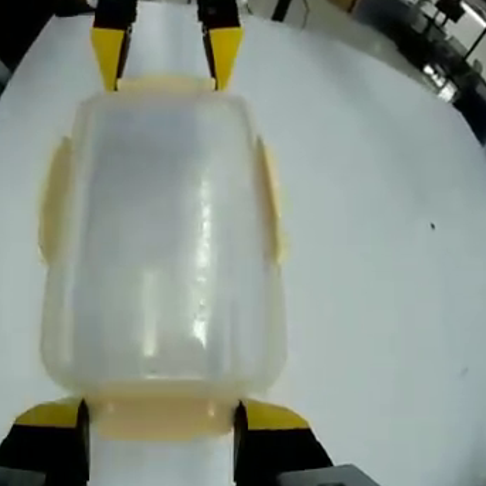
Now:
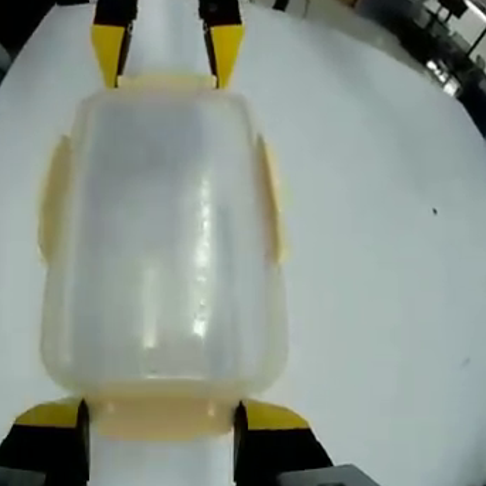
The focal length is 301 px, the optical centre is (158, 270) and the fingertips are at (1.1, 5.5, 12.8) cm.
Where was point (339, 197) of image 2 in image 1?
[336, 210]
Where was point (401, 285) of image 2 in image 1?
[398, 295]
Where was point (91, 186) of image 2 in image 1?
[91, 187]
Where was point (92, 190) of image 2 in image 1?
[93, 191]
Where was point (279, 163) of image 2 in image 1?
[279, 167]
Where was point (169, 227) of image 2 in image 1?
[169, 229]
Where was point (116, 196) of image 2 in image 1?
[117, 197]
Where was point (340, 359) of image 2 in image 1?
[336, 370]
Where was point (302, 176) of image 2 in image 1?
[300, 189]
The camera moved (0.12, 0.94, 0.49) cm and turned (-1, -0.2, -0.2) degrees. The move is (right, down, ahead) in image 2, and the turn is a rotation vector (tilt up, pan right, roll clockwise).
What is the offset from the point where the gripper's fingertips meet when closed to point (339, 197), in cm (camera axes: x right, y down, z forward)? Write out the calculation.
In image 1: (336, 210)
Lens distortion: too large to triangulate
Estimated depth: about 25.9 cm
Right of the camera: about 18.4 cm
Down from the camera: about -7.4 cm
Offset = (right, down, depth) - fingertips = (18.4, -7.4, 25.9) - (1.1, 5.5, 12.8) = (17.3, -12.9, 13.1) cm
Between the fingers? no
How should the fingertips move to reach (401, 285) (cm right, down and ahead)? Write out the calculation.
In image 1: (398, 295)
Lens distortion: too large to triangulate
Estimated depth: about 23.5 cm
Right of the camera: about 25.1 cm
Down from the camera: about 1.6 cm
Offset = (right, down, depth) - fingertips = (25.1, 1.6, 23.5) - (1.1, 5.5, 12.8) = (24.0, -3.9, 10.7) cm
Between the fingers? no
